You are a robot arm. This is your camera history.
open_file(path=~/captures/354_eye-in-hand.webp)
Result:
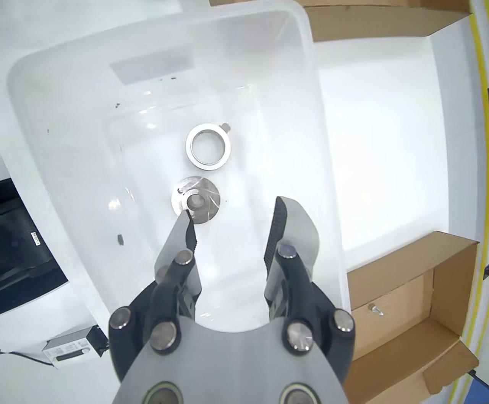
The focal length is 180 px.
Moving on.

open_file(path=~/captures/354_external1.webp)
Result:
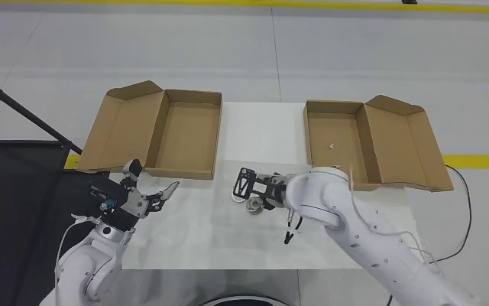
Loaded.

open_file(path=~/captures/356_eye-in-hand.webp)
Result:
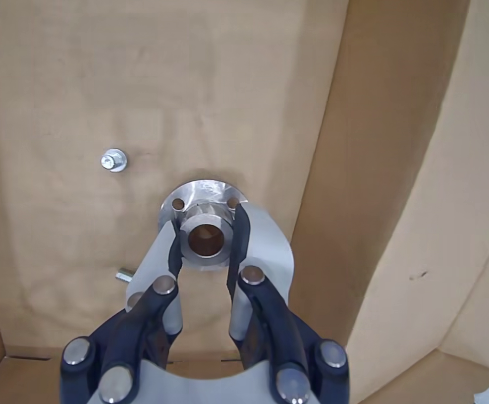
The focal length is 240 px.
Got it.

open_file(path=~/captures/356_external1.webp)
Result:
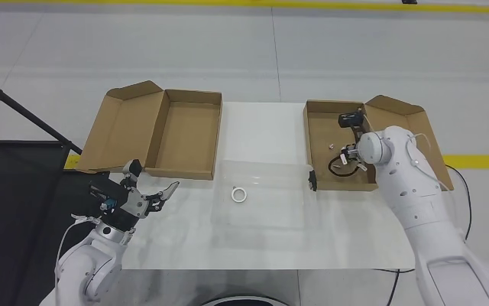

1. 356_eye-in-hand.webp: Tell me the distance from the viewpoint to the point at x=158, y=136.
130 mm
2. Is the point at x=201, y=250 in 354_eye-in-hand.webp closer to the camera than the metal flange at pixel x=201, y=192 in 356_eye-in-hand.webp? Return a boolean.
False
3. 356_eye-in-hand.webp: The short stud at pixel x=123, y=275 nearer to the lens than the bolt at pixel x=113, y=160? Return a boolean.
False
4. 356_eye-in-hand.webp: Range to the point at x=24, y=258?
125 mm
